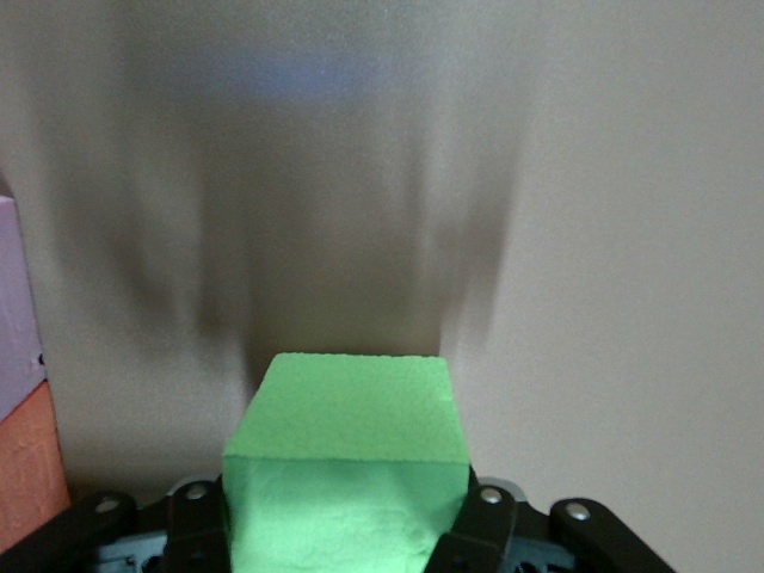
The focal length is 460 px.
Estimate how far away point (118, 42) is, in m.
0.124
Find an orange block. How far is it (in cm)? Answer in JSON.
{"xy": [32, 484], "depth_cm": 16.0}
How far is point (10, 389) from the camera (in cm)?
14.3
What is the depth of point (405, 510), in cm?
11.2
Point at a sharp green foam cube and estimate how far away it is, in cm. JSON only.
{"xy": [346, 460], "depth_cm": 10.8}
